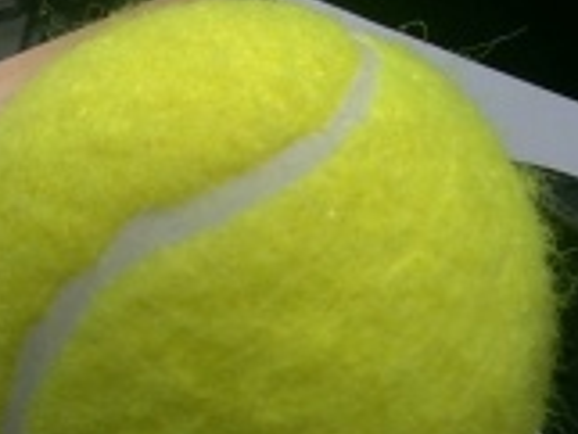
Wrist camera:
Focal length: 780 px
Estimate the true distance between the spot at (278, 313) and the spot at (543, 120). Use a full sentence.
The segment joining the spot at (278, 313) and the spot at (543, 120) has a length of 52.3 cm.
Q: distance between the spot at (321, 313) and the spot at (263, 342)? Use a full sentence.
The spot at (321, 313) and the spot at (263, 342) sit about 0.5 cm from each other.
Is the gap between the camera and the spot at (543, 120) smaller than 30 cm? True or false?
False.
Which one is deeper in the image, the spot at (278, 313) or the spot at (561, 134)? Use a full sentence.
Between the spot at (561, 134) and the spot at (278, 313), the more distant from the lens is the spot at (561, 134).
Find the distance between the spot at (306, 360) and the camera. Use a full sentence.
The range from the camera to the spot at (306, 360) is 6.6 cm.
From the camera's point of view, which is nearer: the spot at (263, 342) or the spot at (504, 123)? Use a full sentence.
The spot at (263, 342) and the spot at (504, 123) differ in depth, and the closer of them is the spot at (263, 342).
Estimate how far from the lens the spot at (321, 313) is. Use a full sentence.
The spot at (321, 313) lies at roughly 6.6 cm from the camera.
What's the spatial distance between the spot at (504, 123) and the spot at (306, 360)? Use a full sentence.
The distance of the spot at (504, 123) from the spot at (306, 360) is about 50.4 cm.
